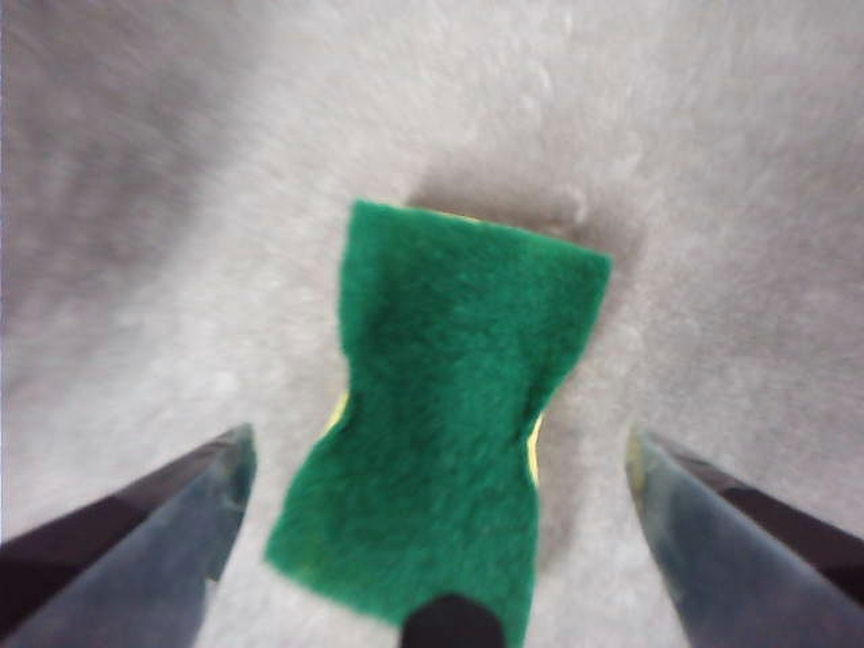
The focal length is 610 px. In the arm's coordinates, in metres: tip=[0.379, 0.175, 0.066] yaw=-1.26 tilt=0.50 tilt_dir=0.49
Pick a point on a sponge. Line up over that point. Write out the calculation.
Sponge: at (466, 316)
Going straight down, the gripper lands at: (446, 436)
Gap right in the picture: about 0.005 m
Gap up in the picture: about 0.028 m
Picture right, in the arm's axes = (cos(yaw), sin(yaw)) = (cos(-1.26), sin(-1.26)) = (0.306, -0.952)
Picture up, in the arm's axes = (-sin(yaw), cos(yaw)) = (0.952, 0.306)
Move = gap right * picture right + gap up * picture up = 0.005 * (0.306, -0.952) + 0.028 * (0.952, 0.306) = (0.028, 0.004) m
Goal = tip + move = (0.379, 0.175) + (0.028, 0.004) = (0.407, 0.179) m
Length of the move = sqrt(0.028^2 + 0.004^2) = 0.028 m
Lined up before moving (within 0.02 m)? 0.028 >= 0.02, so no
